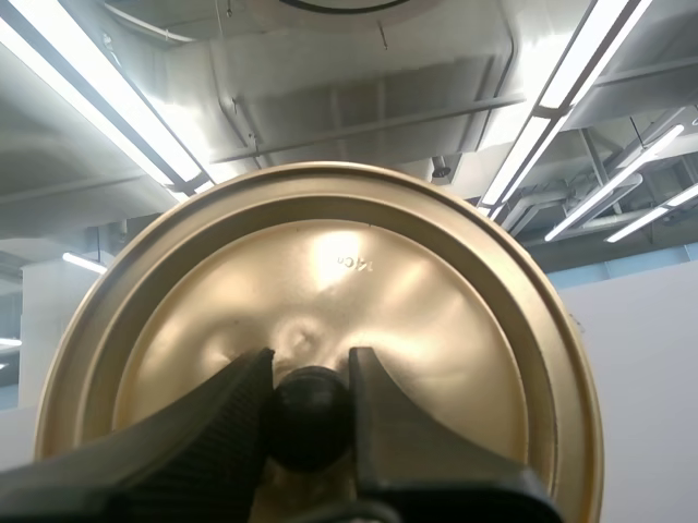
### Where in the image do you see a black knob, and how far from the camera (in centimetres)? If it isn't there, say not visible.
<311, 420>, 11 cm

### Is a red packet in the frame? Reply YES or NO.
NO

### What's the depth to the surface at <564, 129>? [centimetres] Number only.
261

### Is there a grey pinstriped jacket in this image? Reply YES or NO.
NO

